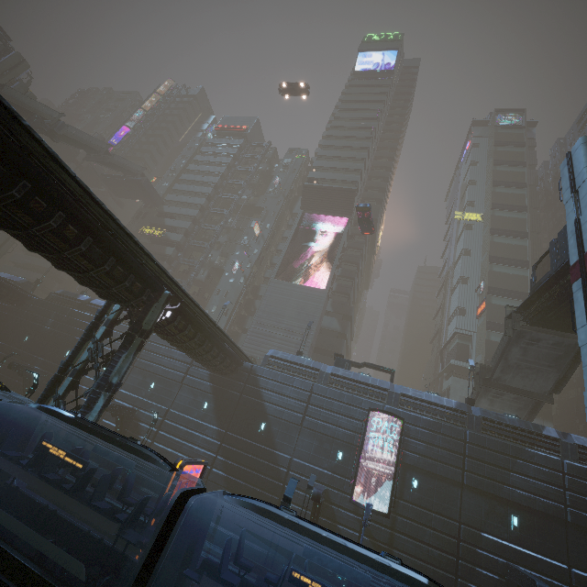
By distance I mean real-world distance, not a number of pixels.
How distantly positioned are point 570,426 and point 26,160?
223 feet

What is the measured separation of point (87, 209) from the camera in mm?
11664

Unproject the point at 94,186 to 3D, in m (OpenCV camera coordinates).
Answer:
(-44.05, -23.60, 64.81)

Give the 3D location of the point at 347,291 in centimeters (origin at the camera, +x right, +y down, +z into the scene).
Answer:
(835, -36, 4569)

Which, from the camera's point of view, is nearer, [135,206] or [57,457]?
[57,457]

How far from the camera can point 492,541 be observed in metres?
18.8

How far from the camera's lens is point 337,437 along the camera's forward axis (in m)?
23.2

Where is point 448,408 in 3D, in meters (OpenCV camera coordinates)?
(12.40, 9.18, 23.41)

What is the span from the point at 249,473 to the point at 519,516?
1863 centimetres

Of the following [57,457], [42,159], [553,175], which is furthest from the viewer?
[553,175]

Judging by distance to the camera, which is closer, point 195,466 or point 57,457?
point 57,457

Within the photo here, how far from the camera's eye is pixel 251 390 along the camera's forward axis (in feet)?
86.0

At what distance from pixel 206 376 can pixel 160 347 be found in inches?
250

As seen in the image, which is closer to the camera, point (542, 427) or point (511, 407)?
point (542, 427)

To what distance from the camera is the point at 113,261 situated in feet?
41.9

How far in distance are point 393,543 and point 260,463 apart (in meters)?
10.5

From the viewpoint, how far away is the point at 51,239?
35.3 ft

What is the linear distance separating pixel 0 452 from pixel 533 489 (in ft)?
94.0

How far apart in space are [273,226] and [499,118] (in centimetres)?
5533

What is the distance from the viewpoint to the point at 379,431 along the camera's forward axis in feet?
76.4

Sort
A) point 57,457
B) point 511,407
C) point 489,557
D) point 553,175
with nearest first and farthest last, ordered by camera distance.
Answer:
point 57,457, point 489,557, point 511,407, point 553,175

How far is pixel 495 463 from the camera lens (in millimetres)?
20719

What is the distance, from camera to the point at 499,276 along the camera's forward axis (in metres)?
45.8
